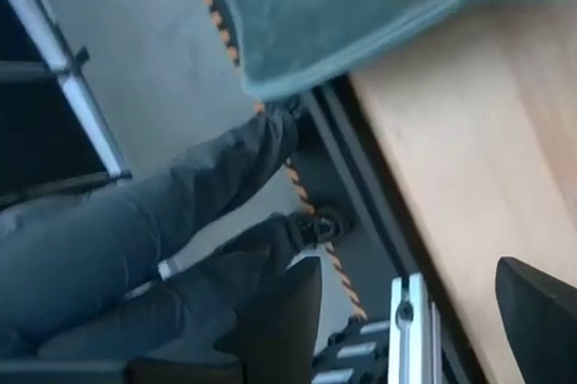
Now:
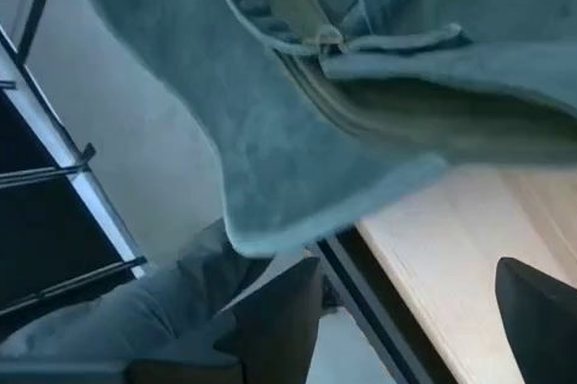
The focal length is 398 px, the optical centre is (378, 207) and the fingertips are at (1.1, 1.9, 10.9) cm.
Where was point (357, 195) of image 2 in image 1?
[377, 32]
